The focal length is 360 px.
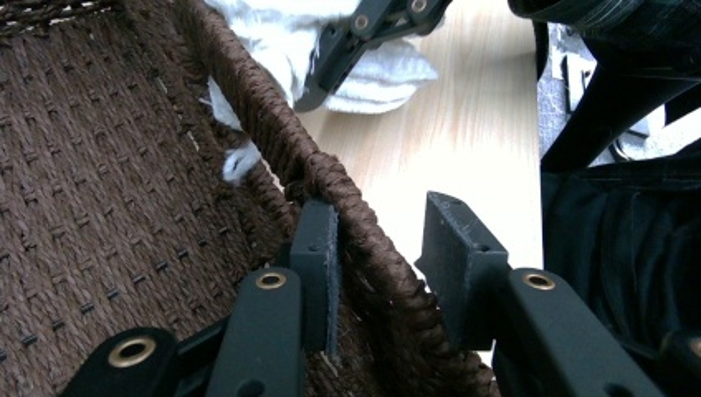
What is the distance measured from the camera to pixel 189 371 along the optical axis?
2.48 inches

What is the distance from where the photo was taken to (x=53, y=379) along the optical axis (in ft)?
0.507

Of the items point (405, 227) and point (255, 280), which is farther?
point (405, 227)

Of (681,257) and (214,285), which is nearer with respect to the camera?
(214,285)

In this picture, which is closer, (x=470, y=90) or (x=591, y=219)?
(x=470, y=90)

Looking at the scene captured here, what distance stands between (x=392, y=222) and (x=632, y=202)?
261 millimetres

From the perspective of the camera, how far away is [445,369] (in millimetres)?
80

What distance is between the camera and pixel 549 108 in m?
1.269

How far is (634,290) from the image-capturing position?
281 mm

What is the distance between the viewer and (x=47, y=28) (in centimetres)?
22.9

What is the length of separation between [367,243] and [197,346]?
0.043 m

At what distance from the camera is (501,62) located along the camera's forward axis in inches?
12.30

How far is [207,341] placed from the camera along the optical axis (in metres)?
0.064

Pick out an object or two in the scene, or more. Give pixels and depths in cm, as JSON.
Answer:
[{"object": "cloth", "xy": [381, 78], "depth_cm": 18.1}]

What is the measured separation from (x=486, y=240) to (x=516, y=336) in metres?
0.021

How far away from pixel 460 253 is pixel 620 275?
0.295 m

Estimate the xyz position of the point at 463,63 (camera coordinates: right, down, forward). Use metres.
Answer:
(0.096, -0.115, 0.303)

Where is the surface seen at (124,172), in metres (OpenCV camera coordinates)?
(-0.128, -0.015, 0.202)
